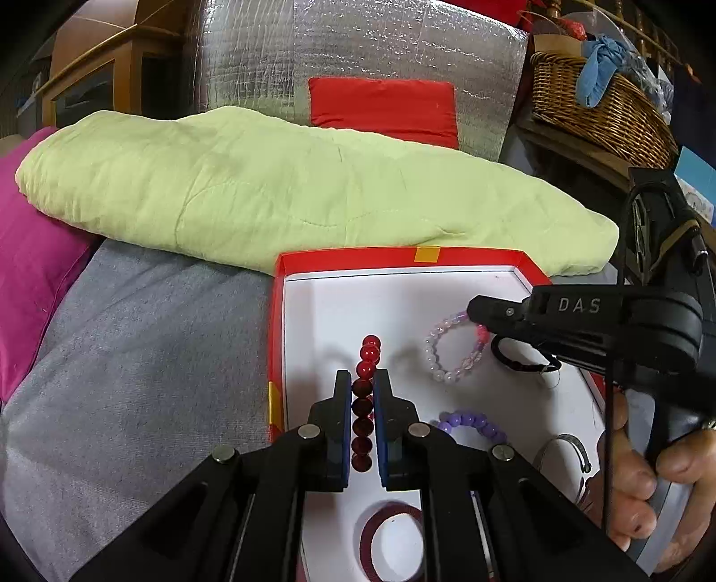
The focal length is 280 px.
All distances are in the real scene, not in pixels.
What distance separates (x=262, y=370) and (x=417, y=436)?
13.3 cm

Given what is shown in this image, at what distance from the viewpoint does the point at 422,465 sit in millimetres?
69

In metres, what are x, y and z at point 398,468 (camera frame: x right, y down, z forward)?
(0.012, 0.046, 0.068)

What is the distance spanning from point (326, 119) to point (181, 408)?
72.1 cm

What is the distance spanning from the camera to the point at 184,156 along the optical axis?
0.186 m

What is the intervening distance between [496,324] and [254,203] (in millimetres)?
205

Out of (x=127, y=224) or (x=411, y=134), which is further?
(x=411, y=134)

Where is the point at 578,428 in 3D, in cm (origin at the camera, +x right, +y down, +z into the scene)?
(17.8, 9.7, 15.1)

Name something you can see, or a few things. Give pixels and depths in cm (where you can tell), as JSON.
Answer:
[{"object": "green quilt", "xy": [291, 192], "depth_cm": 22.6}, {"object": "grey bedcover", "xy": [134, 340], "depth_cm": 17.2}, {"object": "black hair tie", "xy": [523, 358]}, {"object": "pale pink bracelet", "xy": [451, 349]}, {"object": "red bead bracelet", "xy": [364, 403]}, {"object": "purple bracelet", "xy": [470, 424]}]

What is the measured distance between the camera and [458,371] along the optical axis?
0.606 ft

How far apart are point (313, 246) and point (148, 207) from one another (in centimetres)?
15.6

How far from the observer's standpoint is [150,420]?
5.24 inches

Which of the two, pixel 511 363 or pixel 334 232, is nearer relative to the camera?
pixel 511 363

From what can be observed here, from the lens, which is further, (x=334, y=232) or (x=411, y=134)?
(x=411, y=134)

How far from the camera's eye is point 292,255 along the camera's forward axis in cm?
22.7

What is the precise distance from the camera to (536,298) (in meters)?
0.104

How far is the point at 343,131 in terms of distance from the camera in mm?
470

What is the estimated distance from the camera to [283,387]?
16.4cm
